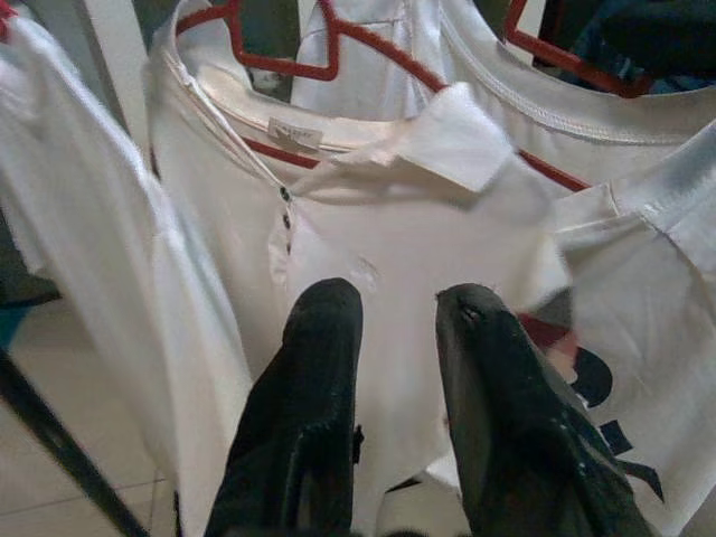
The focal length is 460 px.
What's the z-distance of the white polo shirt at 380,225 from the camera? 28.8 cm
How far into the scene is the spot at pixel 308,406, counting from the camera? 6.4 cm
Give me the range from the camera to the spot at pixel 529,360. 6.9 cm
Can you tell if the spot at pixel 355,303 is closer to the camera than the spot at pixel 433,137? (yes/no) yes
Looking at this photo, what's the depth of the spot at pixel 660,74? 22.2 cm
